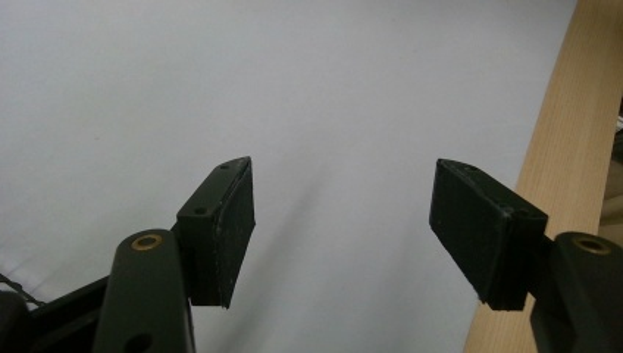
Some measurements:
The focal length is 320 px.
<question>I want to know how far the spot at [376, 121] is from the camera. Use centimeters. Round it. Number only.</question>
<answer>20</answer>
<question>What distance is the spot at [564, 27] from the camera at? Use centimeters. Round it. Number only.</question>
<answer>26</answer>
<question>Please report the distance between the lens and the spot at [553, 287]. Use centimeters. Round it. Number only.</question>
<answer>7</answer>
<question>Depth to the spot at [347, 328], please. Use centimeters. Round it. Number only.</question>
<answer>15</answer>
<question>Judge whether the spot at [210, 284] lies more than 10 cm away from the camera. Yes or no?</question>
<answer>no</answer>
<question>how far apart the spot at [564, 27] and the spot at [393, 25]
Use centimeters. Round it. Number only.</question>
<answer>15</answer>
